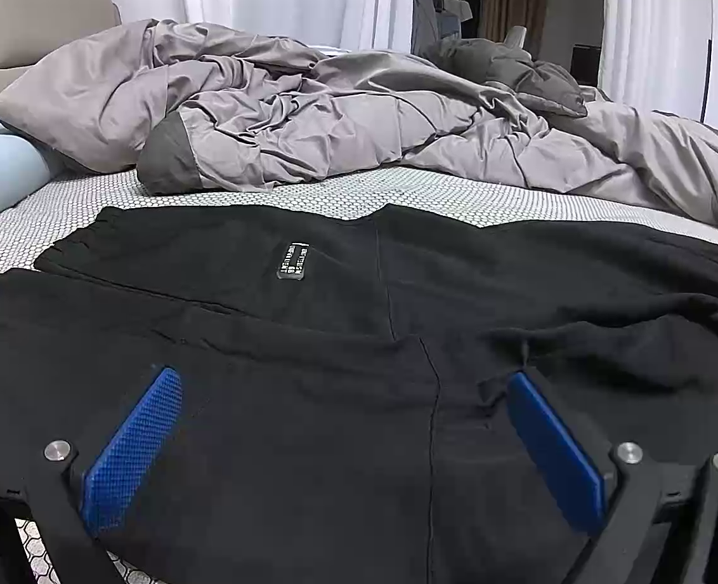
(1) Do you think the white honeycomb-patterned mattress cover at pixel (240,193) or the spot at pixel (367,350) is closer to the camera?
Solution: the spot at pixel (367,350)
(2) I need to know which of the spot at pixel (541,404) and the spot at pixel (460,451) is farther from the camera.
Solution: the spot at pixel (460,451)
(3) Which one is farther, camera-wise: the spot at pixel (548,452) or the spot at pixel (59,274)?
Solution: the spot at pixel (59,274)
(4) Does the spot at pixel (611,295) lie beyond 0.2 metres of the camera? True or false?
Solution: true
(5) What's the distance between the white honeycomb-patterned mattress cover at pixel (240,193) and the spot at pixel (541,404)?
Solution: around 0.613 metres
